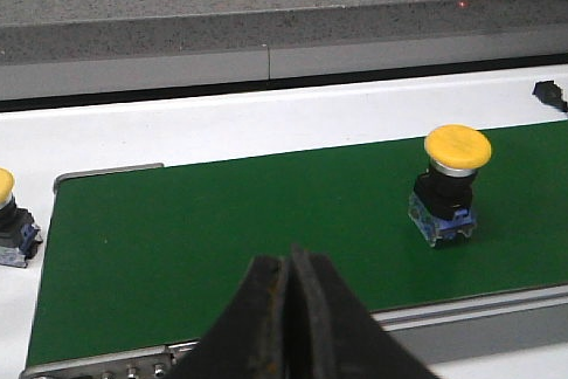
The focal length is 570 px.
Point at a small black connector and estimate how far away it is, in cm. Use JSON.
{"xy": [548, 92], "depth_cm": 59.9}
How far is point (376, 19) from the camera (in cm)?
58.0
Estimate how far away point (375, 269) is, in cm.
36.0
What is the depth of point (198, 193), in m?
0.410
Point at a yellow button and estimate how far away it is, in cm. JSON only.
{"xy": [457, 146], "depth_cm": 34.0}
